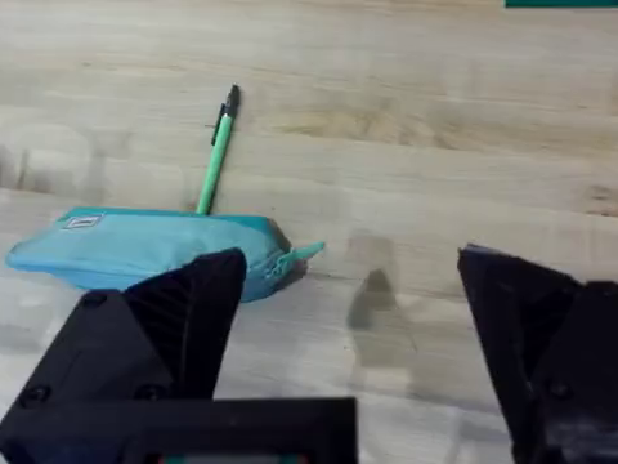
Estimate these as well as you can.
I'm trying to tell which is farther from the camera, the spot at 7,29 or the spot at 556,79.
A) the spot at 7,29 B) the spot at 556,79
A
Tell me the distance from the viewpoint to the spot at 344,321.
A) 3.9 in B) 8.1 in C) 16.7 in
C
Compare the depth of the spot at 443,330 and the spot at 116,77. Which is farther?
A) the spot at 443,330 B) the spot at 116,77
B
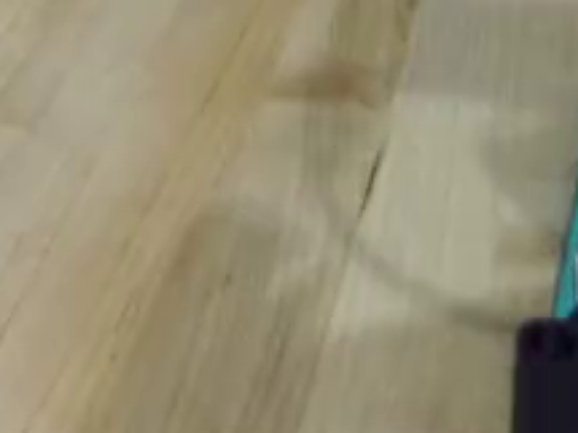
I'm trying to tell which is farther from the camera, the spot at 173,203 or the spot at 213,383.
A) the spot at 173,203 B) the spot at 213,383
A
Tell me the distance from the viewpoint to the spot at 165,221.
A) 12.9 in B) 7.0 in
A
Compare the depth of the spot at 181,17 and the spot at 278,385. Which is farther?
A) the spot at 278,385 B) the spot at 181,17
B
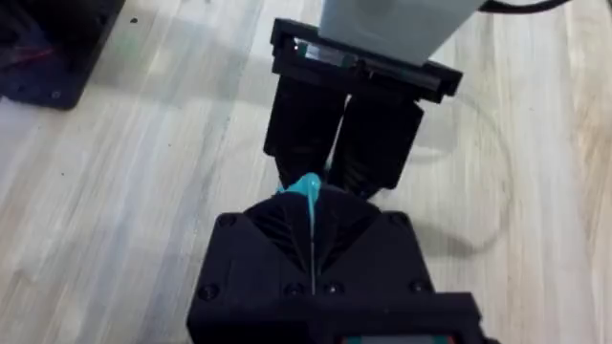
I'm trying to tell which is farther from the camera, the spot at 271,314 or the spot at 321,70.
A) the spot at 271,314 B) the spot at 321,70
B
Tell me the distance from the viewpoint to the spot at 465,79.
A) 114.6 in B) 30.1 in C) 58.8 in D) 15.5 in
D
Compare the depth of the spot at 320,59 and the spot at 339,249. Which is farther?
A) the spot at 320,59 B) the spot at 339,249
A
